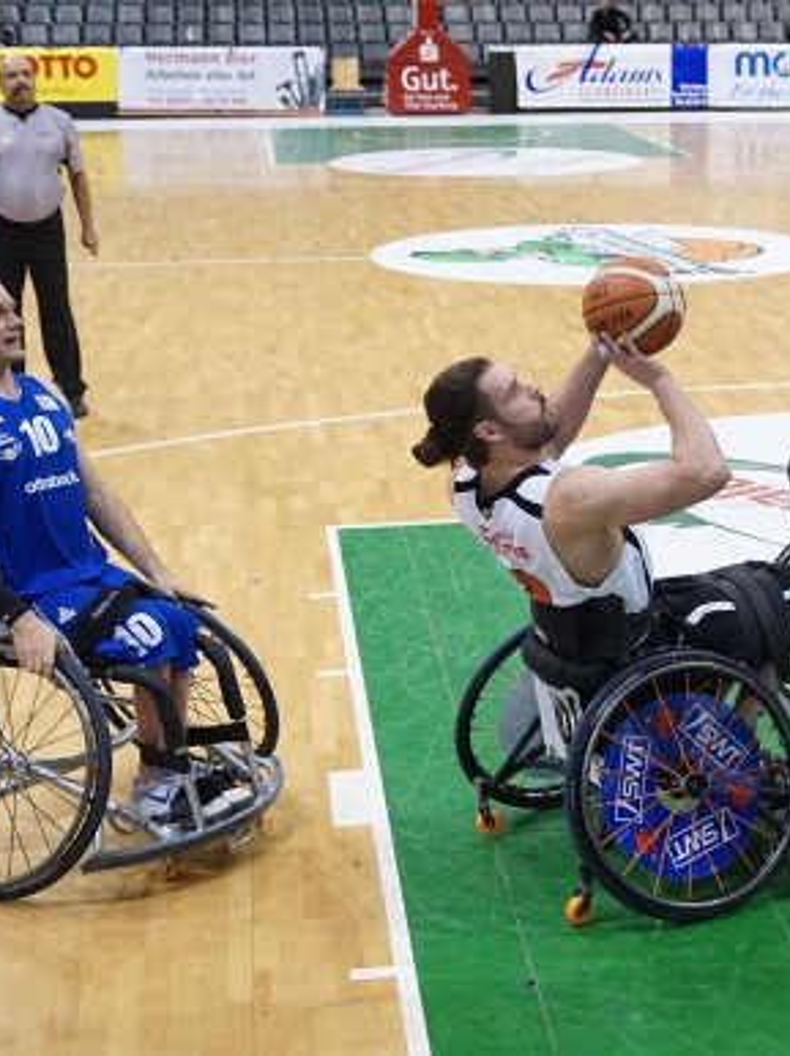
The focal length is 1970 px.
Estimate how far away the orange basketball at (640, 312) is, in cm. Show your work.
Endpoints: (581, 306), (686, 306)
True size ≈ 27.8 cm
Size in pixels = 686 − 581 = 105 px
Depth = focal length × true size / size in pixels = 1970 × 27.8 / 105 = 521.6 cm
